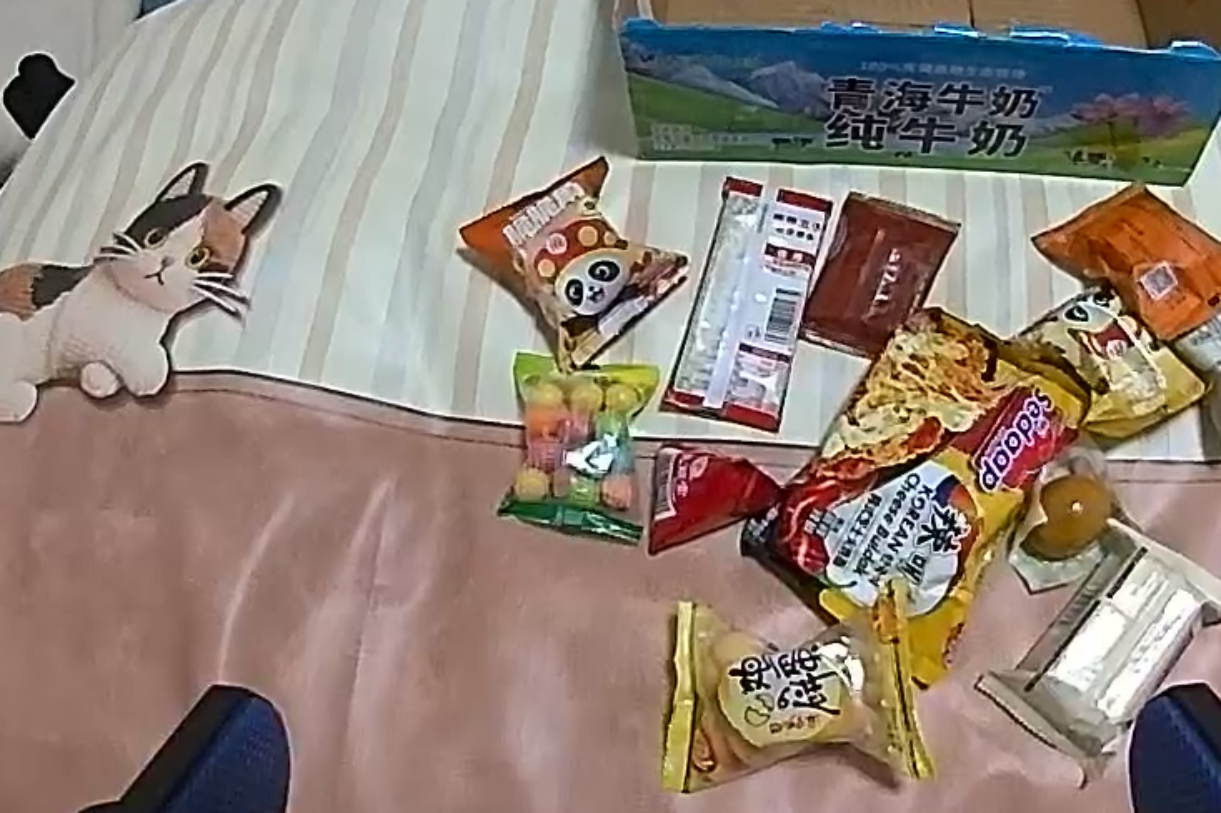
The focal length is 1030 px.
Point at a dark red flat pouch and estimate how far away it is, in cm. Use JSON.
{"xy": [878, 274], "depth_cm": 54.2}
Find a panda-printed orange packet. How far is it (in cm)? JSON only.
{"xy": [573, 262], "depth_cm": 52.2}
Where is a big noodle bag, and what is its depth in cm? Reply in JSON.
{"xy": [912, 487], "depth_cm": 47.3}
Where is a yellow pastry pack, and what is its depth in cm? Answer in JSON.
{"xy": [803, 703], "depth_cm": 42.1}
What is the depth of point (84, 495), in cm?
48.9
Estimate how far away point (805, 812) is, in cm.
44.1
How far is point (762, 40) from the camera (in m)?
0.48
